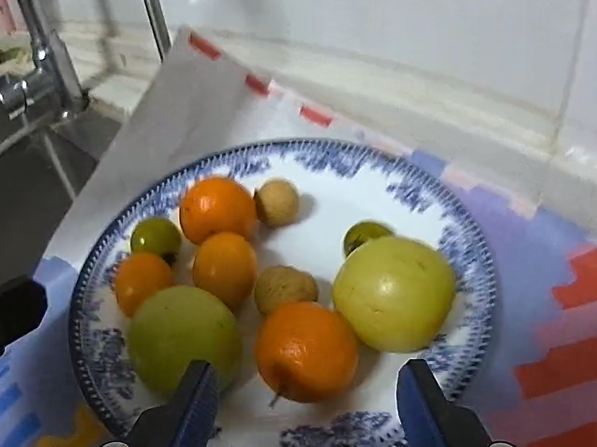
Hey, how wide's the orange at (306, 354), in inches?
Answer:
1.5 in
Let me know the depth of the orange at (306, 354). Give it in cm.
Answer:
15.2 cm
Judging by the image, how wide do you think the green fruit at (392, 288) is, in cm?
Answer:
4.6 cm
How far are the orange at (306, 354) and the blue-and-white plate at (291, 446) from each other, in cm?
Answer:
3.9 cm
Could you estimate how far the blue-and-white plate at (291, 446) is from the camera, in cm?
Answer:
15.5 cm
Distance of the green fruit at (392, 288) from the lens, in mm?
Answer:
160 mm
